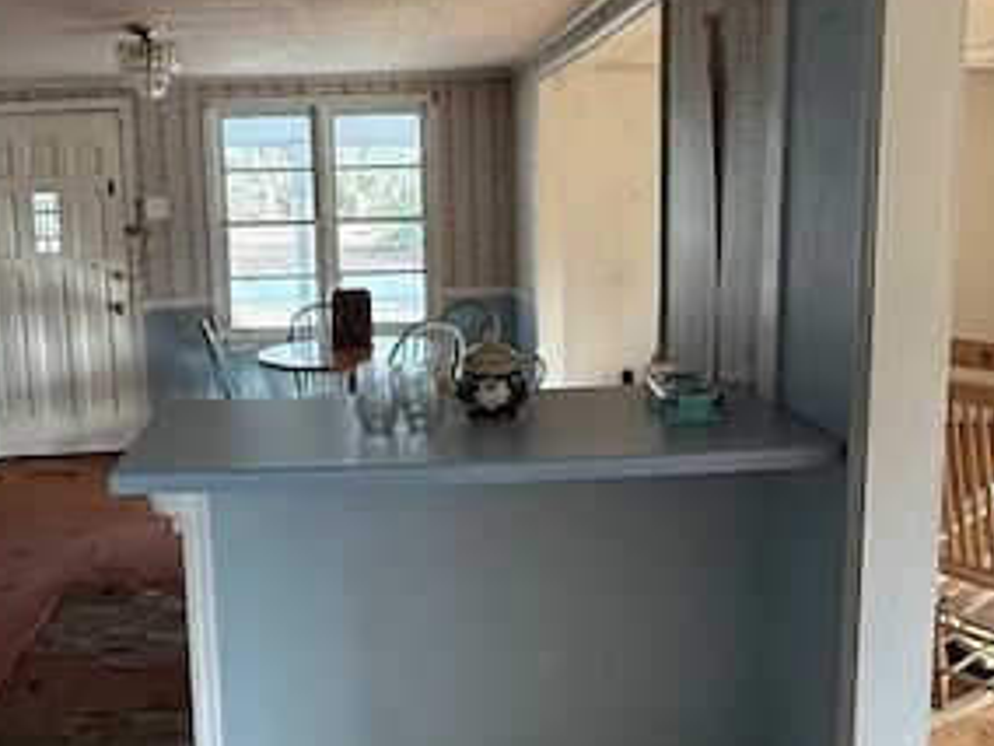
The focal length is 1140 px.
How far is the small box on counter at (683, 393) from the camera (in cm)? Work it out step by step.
Edges: (648, 393), (723, 393)
Real span: about 15.1 cm
Span in the image = 723 - 648 = 75 px
Distance from the camera = focal length * real span / span in the image = 1140 * 15.1 / 75 = 229.5 cm
